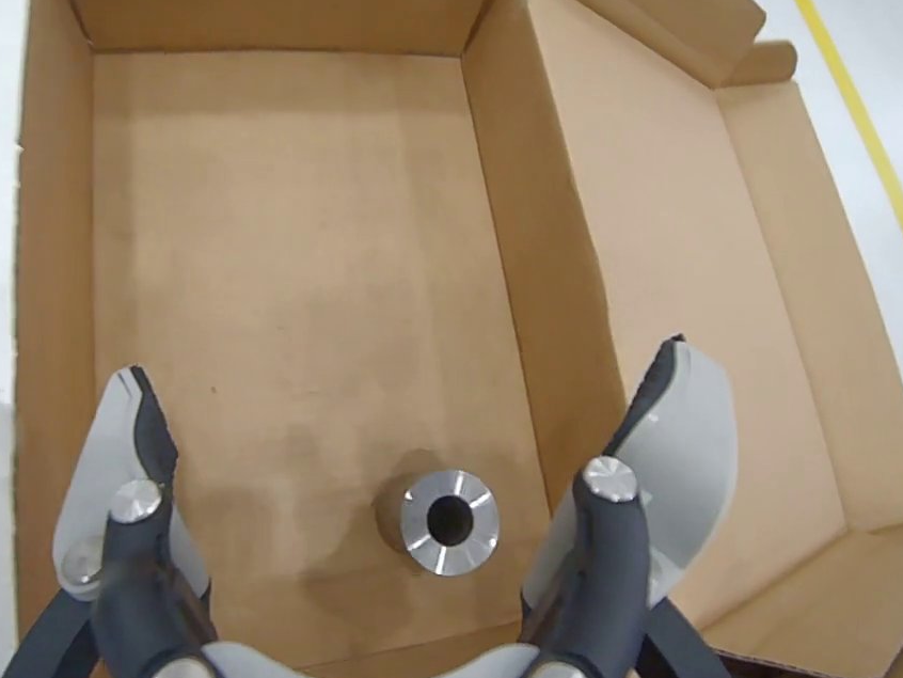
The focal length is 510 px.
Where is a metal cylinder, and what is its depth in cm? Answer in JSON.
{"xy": [442, 520], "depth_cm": 19.7}
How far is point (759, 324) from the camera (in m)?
0.285
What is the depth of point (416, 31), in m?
0.275
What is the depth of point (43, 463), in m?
0.166
